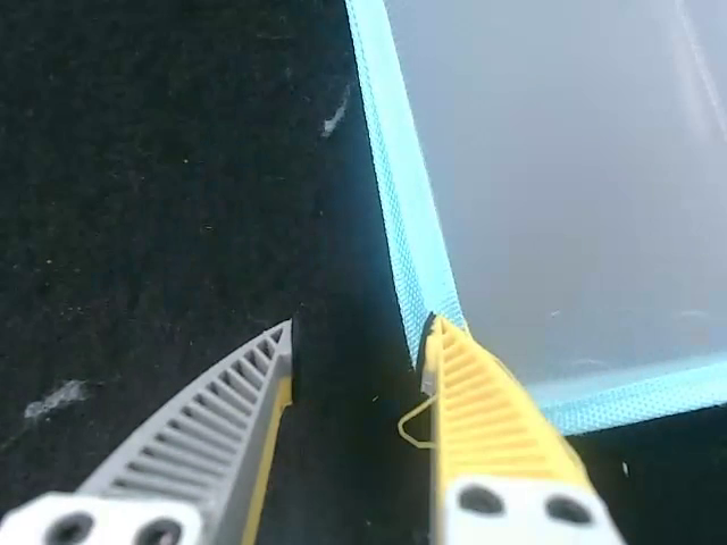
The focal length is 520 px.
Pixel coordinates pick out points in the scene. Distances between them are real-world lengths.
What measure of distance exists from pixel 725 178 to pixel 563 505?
0.499 ft

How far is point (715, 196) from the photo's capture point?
0.17 metres

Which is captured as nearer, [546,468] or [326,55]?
[546,468]

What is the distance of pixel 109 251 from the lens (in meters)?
0.17

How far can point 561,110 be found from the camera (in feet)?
0.60

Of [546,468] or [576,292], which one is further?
[576,292]

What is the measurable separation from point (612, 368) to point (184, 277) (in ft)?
0.44

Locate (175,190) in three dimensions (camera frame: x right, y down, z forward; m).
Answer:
(-0.059, -0.025, 0.173)

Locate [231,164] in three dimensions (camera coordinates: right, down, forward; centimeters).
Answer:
(-4.1, -3.5, 17.6)

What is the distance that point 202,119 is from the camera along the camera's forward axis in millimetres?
181

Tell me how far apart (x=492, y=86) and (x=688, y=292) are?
0.303 ft

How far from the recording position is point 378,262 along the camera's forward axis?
0.548 feet

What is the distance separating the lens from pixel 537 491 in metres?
0.08

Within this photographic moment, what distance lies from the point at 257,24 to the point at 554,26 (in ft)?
0.36

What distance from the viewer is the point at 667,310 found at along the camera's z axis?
0.524 ft

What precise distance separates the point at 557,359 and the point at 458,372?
0.208 ft

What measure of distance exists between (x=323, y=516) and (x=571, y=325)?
9.2 cm

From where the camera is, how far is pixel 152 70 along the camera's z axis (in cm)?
18.7

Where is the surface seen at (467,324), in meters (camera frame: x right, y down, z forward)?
(0.036, 0.018, 0.158)

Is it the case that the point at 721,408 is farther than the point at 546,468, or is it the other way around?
the point at 721,408

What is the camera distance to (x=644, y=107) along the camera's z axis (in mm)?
182
